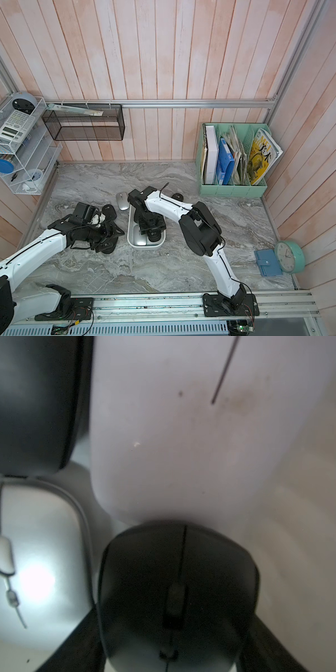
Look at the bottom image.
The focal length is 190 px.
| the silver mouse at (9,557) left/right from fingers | 2 in to the left |
